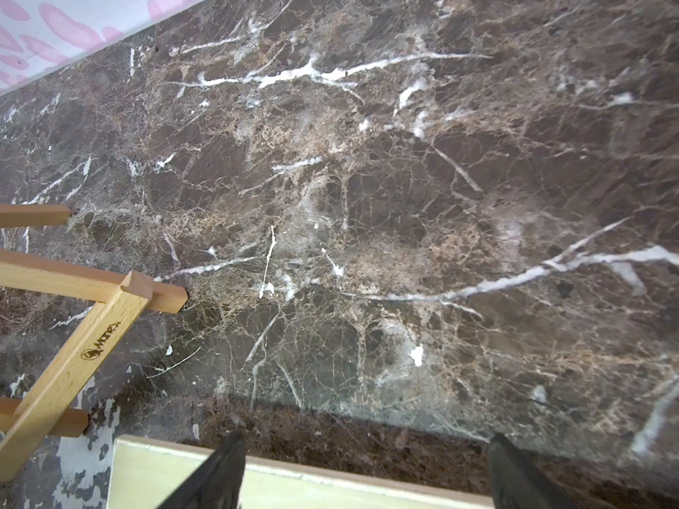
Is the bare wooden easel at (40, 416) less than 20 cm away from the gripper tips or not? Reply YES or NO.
NO.
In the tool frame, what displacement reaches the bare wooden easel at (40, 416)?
24.8 cm left / 10.8 cm down / 7.7 cm forward.
